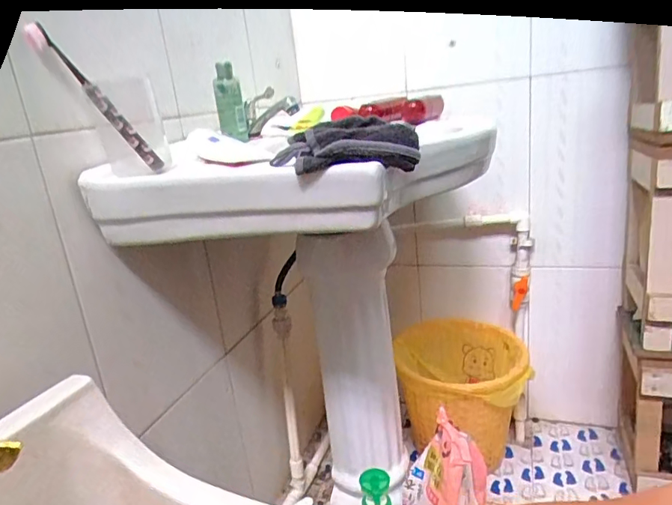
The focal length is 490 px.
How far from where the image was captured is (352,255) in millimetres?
783

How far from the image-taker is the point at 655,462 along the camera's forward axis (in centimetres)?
92.6

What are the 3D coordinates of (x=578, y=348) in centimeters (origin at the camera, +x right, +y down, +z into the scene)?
(58.5, 23.0, 117.2)

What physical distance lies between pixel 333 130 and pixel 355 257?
0.356 m

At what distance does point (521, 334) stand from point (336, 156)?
88.8 centimetres

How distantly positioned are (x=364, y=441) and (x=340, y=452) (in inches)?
2.08

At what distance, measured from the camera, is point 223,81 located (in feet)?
2.347

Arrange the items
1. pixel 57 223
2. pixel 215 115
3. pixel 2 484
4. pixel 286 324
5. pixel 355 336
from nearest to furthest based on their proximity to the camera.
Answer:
1. pixel 2 484
2. pixel 57 223
3. pixel 215 115
4. pixel 355 336
5. pixel 286 324

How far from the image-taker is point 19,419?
43.2 cm

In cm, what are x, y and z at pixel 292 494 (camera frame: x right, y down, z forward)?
(-8.9, 49.9, 100.6)

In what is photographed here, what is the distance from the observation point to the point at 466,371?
1.134 meters

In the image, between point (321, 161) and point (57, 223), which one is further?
point (57, 223)

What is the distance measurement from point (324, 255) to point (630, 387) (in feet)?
2.307

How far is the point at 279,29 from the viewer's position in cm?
92.7

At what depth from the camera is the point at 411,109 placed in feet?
2.969

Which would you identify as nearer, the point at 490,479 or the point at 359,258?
the point at 359,258

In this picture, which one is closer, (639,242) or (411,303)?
(639,242)

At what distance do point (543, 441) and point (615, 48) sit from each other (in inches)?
32.77

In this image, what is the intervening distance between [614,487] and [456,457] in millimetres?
483

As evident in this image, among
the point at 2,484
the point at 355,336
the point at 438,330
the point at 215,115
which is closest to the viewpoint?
the point at 2,484

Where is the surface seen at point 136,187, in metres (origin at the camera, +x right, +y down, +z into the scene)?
(-0.217, -0.071, 0.530)

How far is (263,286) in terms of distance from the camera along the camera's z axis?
0.910 meters

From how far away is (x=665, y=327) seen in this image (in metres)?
0.808
